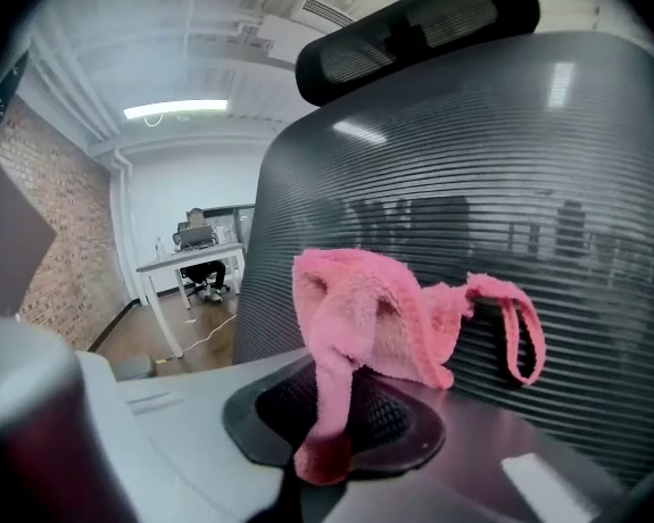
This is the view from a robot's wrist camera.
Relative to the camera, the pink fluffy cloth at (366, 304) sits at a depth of 8 cm.
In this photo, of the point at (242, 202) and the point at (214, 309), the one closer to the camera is the point at (214, 309).
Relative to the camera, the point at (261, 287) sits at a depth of 21 cm.
